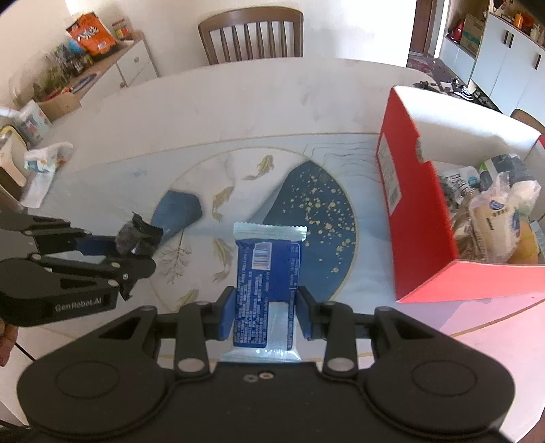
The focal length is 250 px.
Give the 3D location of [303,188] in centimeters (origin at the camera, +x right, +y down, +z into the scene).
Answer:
(3.1, -5.1, 26.7)

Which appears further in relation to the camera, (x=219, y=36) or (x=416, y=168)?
(x=219, y=36)

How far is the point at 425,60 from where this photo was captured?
1786mm

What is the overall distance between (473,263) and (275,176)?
21.5 cm

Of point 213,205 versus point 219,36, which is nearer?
point 213,205

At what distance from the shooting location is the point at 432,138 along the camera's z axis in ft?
0.869

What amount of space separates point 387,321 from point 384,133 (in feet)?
0.769

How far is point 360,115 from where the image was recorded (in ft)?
1.089

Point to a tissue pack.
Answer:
(44, 158)

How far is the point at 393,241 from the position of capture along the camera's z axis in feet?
0.748

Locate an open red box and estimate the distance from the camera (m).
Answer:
(418, 218), 0.177 m

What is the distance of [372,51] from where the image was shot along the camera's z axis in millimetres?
942

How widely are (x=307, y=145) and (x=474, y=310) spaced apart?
27.7 centimetres

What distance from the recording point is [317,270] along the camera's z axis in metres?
0.224

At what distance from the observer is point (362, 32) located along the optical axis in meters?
0.852

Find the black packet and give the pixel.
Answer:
[138,236]

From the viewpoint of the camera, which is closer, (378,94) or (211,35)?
(378,94)

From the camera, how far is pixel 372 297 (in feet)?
0.688

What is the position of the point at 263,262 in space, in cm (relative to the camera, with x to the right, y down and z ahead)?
(-0.6, 1.3, 12.8)

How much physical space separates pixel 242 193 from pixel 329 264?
11.7 cm
